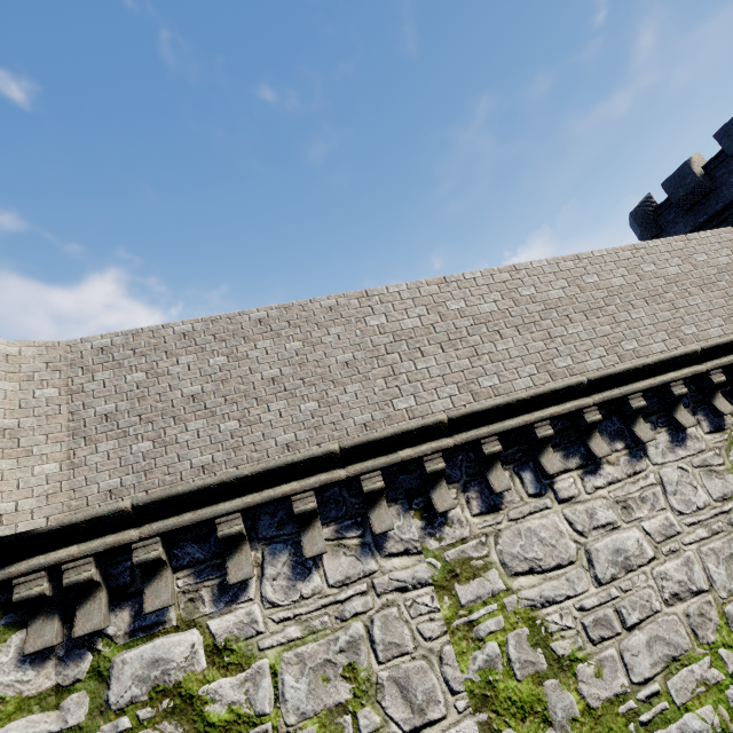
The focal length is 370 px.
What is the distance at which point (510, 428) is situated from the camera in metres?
5.89

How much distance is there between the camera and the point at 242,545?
497cm

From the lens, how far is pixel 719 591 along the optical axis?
230 inches

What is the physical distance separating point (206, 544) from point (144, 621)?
3.47 ft

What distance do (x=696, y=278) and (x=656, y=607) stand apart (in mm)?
6449

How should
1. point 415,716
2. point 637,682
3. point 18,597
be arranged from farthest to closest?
point 637,682
point 415,716
point 18,597

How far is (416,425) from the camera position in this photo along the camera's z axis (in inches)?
218

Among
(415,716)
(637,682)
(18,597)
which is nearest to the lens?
(18,597)

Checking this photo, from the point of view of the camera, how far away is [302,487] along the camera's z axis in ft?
16.7

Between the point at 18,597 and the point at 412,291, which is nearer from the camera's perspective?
the point at 18,597

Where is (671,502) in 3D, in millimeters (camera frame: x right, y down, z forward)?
(5241, 2330, 6293)

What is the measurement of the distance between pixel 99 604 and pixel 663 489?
342 inches

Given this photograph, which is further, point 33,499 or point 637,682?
point 637,682

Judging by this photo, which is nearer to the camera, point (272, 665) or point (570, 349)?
point (272, 665)

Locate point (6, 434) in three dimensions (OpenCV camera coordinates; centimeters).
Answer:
(-445, 84, 452)

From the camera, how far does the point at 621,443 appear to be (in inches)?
259

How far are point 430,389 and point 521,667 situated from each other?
4011mm

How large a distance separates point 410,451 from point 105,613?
4365 mm

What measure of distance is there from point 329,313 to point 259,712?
5.40 meters

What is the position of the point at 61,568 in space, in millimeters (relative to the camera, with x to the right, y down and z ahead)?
(-3881, 2570, 4660)

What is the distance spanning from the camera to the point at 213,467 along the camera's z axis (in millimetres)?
4949

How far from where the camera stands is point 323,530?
17.4ft

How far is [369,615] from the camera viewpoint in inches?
197
